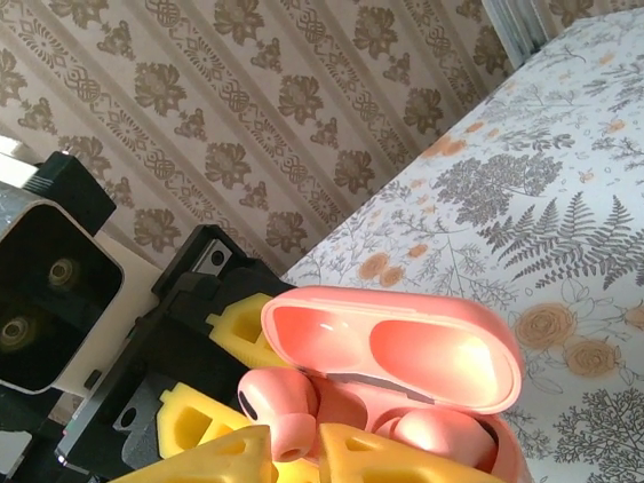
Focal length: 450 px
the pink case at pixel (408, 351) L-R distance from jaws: 0.02 meters to the right.
